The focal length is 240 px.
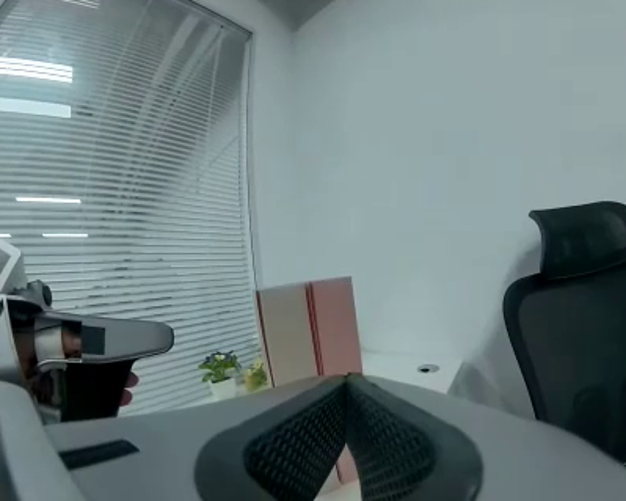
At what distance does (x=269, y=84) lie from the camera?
106.3 centimetres

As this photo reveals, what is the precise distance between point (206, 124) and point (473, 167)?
96.5cm

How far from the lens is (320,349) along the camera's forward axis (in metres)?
0.299

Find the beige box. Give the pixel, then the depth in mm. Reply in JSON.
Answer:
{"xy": [284, 333], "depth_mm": 287}

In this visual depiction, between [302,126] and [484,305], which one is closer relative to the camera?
[484,305]

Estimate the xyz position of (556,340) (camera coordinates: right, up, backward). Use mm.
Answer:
(475, -179, -307)

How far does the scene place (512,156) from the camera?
53.0 cm

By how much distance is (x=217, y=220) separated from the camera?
2.753 feet

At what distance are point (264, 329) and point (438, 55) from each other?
3.423ft

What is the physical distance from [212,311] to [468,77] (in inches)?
46.35

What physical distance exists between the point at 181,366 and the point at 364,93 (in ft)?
3.973

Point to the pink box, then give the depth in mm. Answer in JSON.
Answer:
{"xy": [333, 327], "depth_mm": 307}

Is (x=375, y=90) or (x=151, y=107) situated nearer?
(x=151, y=107)

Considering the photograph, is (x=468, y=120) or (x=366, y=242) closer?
(x=468, y=120)

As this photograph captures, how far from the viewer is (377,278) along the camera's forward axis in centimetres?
85.3

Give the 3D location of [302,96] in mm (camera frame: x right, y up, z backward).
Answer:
(-77, 821, -1157)

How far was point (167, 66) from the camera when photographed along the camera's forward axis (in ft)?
2.391

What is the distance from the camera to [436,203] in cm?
69.8

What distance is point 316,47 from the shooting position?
1.104m
